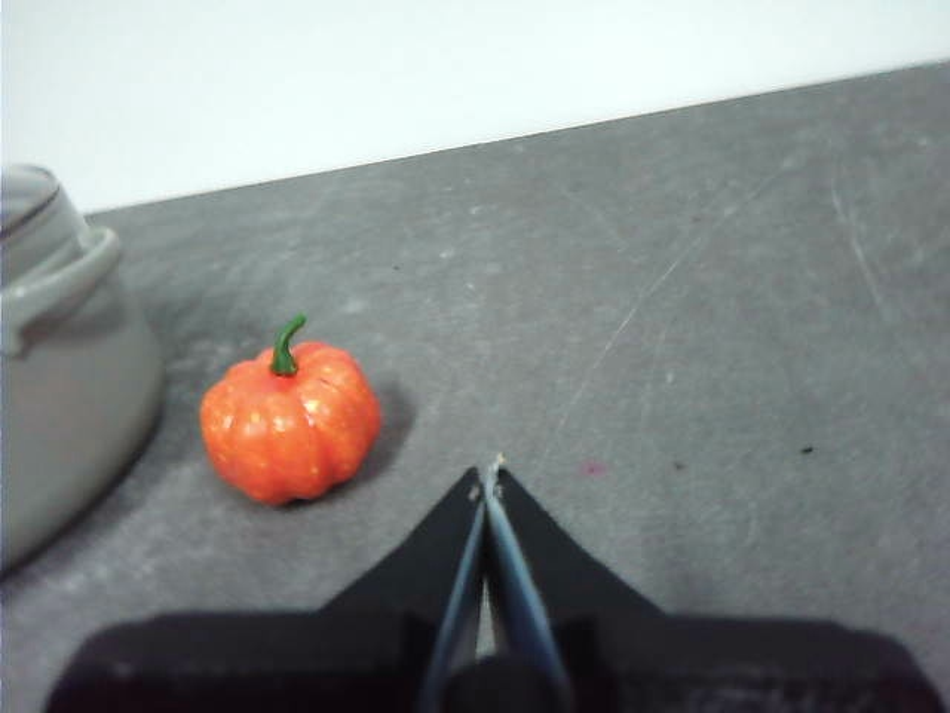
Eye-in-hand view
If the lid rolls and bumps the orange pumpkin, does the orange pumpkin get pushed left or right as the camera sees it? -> Right
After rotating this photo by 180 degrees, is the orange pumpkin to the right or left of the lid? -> Left
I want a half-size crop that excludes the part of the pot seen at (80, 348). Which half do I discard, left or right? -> Left
